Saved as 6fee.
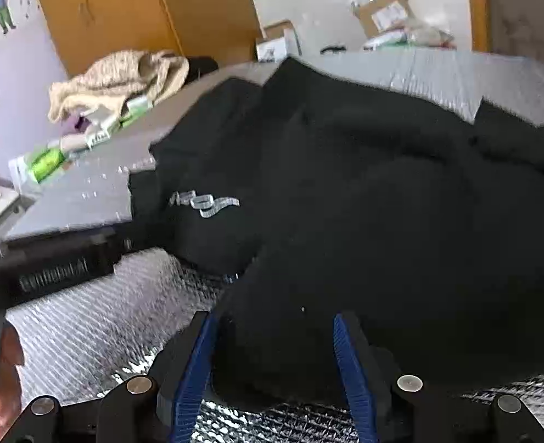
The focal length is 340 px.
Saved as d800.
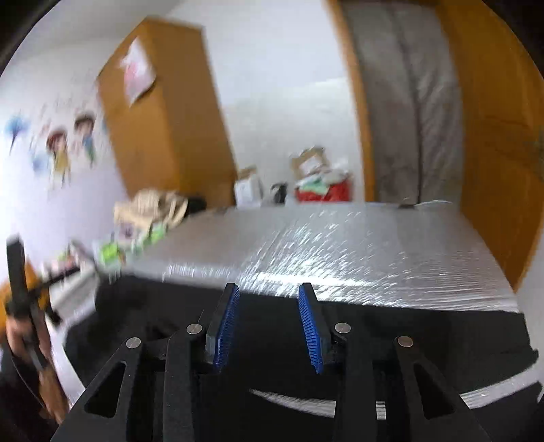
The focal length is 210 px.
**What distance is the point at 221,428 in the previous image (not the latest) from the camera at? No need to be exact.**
6 in

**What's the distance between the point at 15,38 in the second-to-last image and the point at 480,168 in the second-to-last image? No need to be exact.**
73 in

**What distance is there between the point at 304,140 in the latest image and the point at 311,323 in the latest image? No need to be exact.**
54 in

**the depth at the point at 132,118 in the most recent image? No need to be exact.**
41 in

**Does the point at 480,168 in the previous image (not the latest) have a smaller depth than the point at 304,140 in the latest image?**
yes

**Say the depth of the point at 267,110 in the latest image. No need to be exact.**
50 in

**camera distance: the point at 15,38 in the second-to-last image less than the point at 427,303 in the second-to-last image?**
no

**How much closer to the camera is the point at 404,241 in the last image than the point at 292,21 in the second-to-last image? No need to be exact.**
40 in

